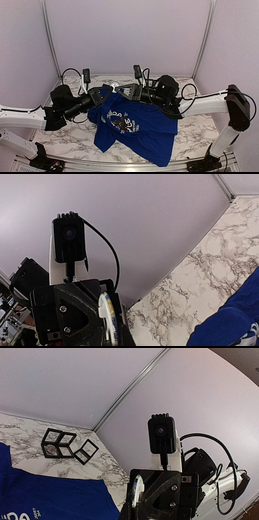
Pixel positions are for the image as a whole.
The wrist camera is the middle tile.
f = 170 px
(1) In which direction and by how much should the end effector translate sideways to align with the brooch at pixel (x=107, y=320)?
Solution: 0.1 cm left
(2) Range to the brooch at pixel (x=107, y=320)?
Solution: 8.4 cm
